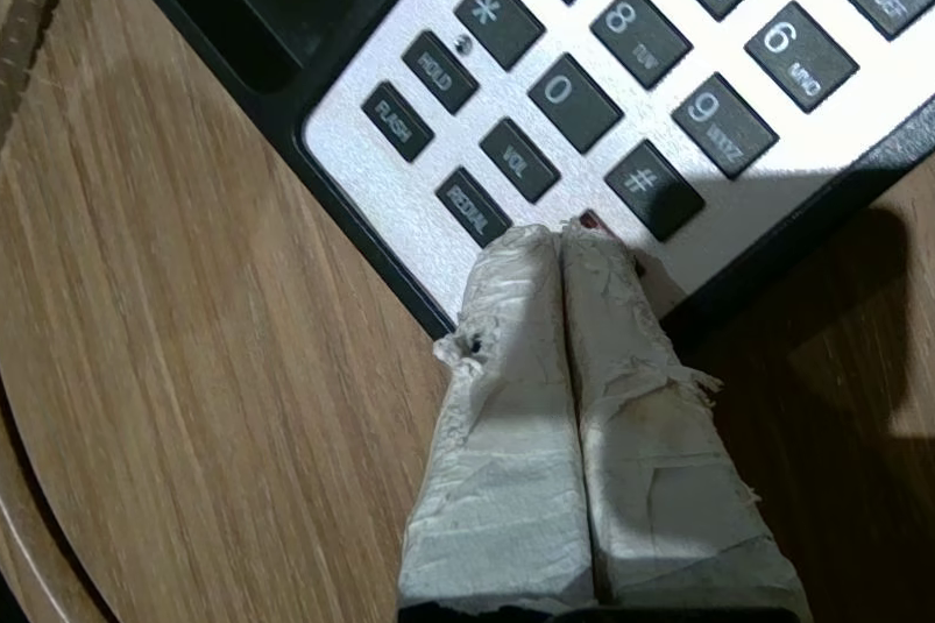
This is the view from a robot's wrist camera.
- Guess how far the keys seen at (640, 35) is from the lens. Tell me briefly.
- The depth is 0.122 m.
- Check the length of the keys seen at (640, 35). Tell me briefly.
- About 0.014 m, I think.
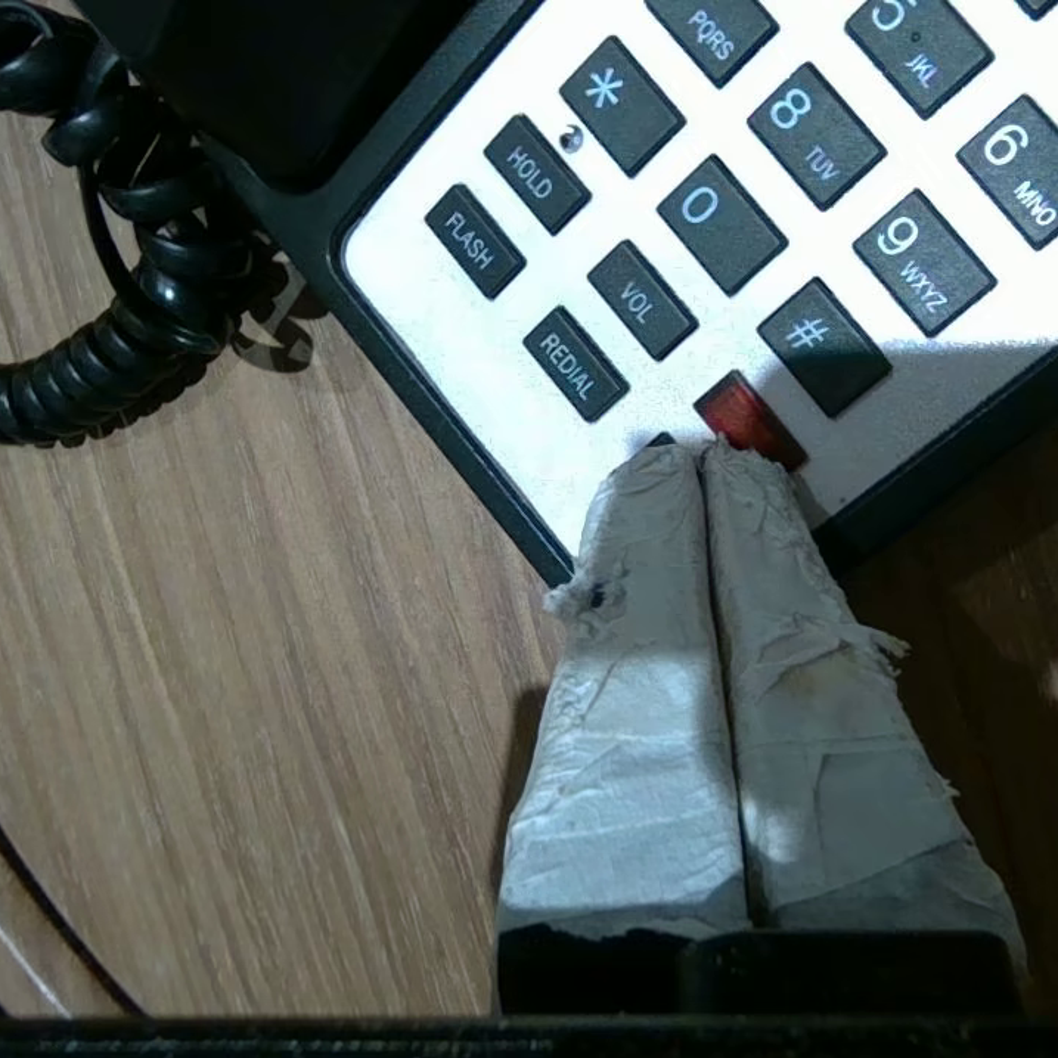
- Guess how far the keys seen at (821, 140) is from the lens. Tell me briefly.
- The depth is 0.113 m.
